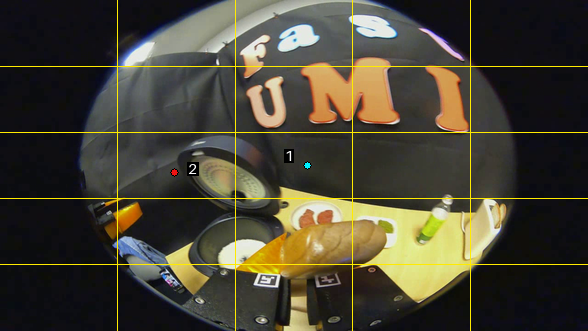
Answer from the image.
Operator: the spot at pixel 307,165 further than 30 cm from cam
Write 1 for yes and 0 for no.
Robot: 1
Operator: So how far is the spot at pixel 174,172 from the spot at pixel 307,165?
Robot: Best guess: 88.1 cm.
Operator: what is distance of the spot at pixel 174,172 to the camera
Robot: It's about 75.0 cm away.
